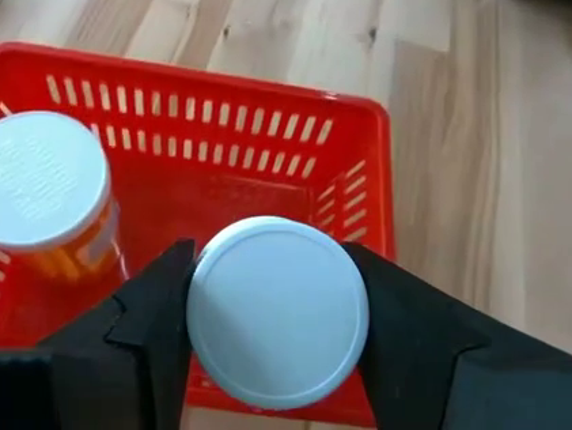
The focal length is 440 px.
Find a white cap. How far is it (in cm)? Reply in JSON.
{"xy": [277, 309], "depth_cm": 8.4}
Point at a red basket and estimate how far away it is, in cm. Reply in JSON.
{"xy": [233, 149], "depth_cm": 19.5}
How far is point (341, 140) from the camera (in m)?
0.182
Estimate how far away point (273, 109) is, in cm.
17.5
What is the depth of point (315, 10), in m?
0.270
